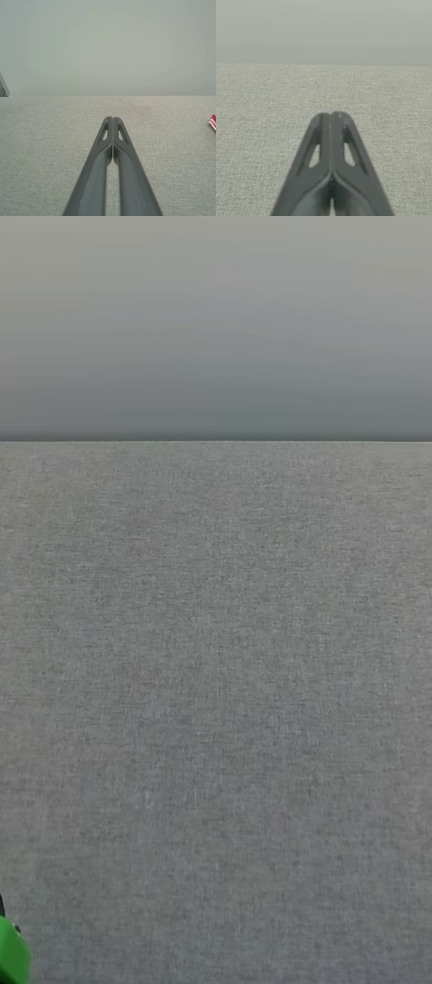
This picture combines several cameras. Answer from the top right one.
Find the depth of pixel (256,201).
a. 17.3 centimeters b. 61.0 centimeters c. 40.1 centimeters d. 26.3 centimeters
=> d
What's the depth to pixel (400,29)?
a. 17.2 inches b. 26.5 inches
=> b
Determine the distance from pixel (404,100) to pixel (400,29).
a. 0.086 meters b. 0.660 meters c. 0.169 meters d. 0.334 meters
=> d
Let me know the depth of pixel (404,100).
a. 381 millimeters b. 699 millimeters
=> a
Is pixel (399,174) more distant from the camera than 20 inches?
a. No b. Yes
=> a
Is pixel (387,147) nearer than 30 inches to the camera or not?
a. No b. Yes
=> b
